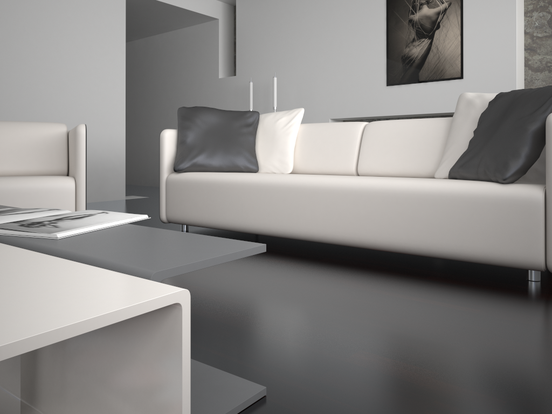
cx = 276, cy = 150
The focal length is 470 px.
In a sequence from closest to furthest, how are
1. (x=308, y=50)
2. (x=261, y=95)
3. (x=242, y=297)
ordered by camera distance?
1. (x=242, y=297)
2. (x=308, y=50)
3. (x=261, y=95)

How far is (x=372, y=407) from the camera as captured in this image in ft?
3.09

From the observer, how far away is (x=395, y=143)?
2.74 metres

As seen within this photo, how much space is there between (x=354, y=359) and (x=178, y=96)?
595cm

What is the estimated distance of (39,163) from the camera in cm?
288

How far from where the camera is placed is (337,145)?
2957 mm

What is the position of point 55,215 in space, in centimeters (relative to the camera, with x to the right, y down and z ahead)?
(-61, 18, 132)

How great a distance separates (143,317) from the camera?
2.34 ft

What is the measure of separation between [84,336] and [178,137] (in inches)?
91.7

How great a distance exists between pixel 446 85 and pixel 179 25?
3808 millimetres

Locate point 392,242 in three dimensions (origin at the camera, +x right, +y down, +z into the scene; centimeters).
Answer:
(52, 41, 211)

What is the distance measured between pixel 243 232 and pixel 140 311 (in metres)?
2.06

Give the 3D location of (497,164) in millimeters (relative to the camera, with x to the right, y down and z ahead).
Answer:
(917, 58, 1962)

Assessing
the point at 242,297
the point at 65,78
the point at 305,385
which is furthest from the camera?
the point at 65,78

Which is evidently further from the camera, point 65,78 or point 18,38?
point 65,78

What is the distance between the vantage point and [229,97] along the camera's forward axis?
6117 millimetres

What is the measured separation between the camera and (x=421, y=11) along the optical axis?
4.51m

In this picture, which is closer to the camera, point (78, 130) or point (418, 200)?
point (418, 200)

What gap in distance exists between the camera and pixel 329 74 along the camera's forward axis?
5160 millimetres

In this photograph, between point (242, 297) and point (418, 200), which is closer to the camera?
point (242, 297)

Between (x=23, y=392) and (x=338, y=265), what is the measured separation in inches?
56.1

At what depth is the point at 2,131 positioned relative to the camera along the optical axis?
9.37 ft

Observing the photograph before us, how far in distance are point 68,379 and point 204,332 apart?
534mm
